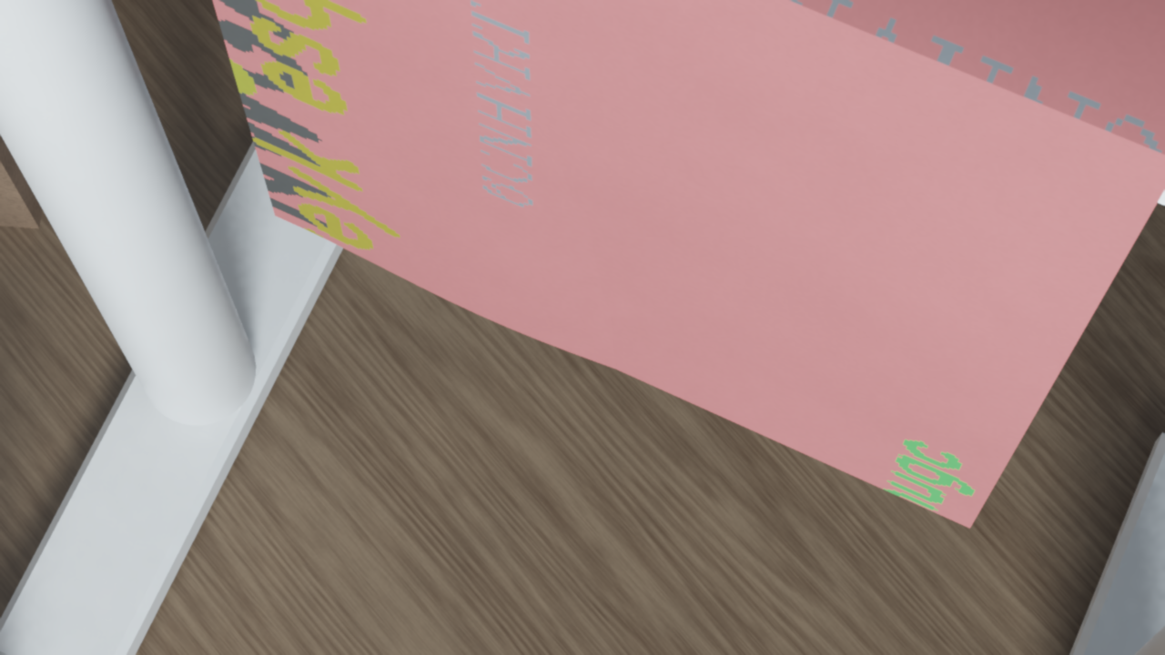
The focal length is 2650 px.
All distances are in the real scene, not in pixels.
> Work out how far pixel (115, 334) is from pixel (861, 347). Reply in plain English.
Roughly 25.7 cm in a straight line.
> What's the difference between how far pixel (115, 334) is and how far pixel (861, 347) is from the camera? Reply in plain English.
I'd say 21.8 cm.
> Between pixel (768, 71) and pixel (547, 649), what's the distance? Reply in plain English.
That's roughly 34.7 cm.
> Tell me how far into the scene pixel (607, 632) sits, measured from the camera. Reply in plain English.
Somewhere near 61.5 cm.
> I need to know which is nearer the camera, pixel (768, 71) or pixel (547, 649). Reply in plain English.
Pixel (768, 71).
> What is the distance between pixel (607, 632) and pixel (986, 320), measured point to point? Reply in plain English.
Estimated: 30.7 cm.
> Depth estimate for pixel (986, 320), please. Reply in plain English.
Estimated at 31.9 cm.
